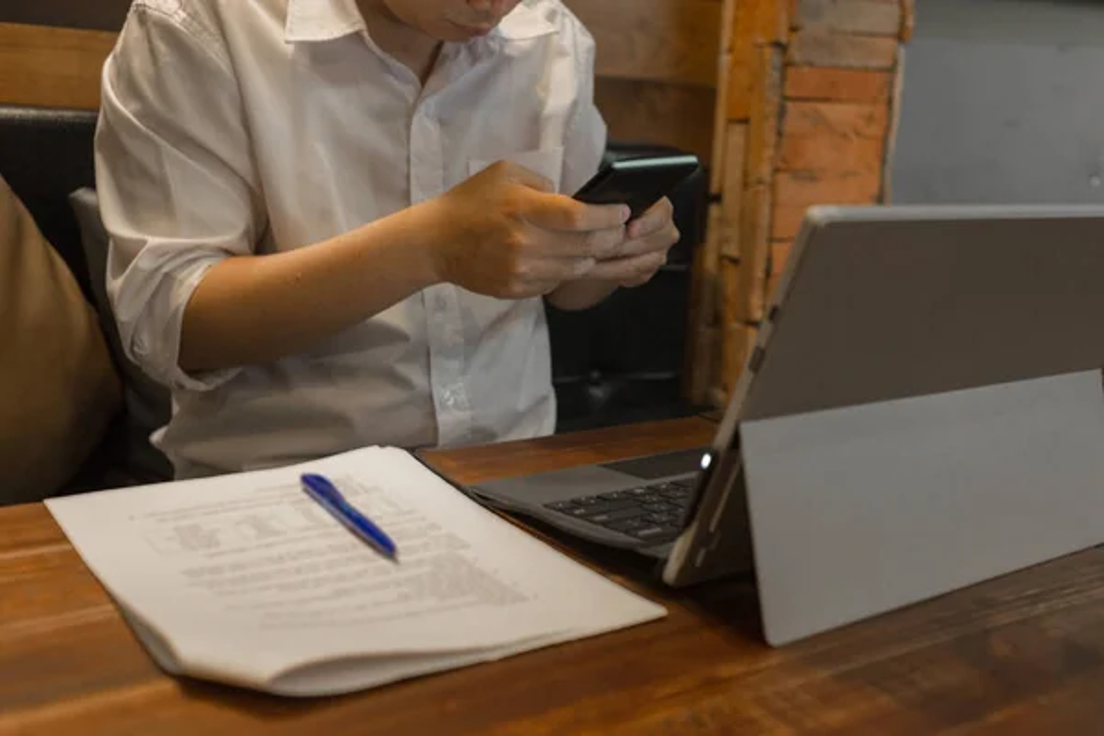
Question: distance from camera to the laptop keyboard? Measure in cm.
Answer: 105.1 centimetres.

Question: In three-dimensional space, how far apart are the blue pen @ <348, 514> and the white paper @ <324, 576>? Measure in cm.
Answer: 7.7 centimetres.

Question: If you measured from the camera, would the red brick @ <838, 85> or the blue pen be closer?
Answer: The blue pen.

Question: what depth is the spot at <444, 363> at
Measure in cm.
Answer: 134.5 centimetres.

